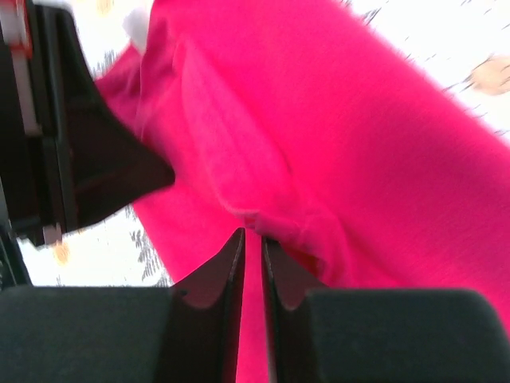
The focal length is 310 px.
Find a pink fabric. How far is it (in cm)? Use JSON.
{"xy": [300, 135], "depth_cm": 16.0}
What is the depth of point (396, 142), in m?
0.138
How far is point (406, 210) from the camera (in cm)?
13.9
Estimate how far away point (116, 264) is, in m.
0.251
